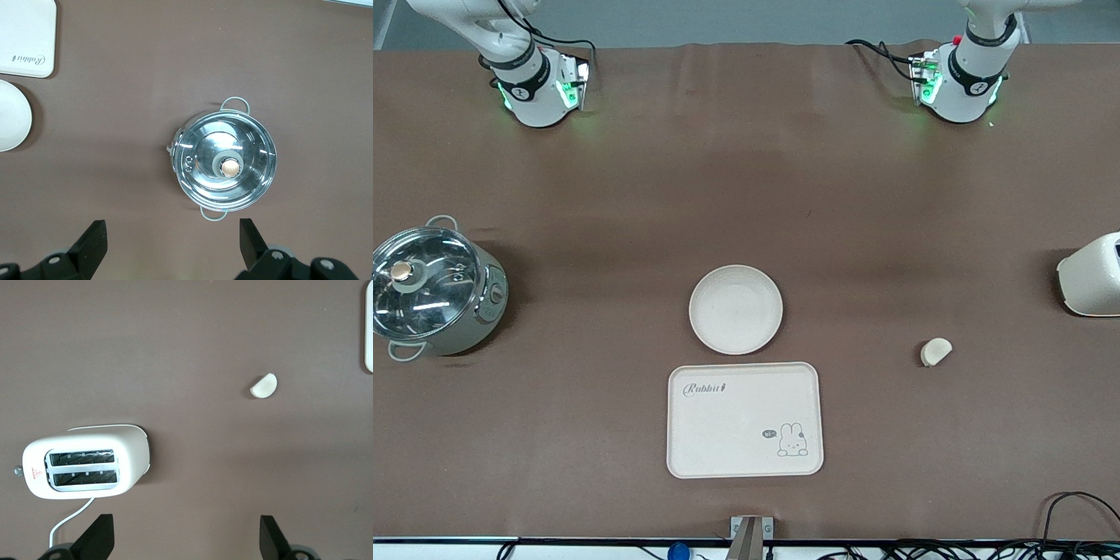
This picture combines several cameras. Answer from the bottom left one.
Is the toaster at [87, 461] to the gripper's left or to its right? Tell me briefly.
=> The toaster at [87, 461] is positioned to the gripper's left.
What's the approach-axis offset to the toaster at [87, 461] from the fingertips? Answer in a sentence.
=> The fingertips would draw even with the toaster at [87, 461] after a forward move of 35.0 cm.
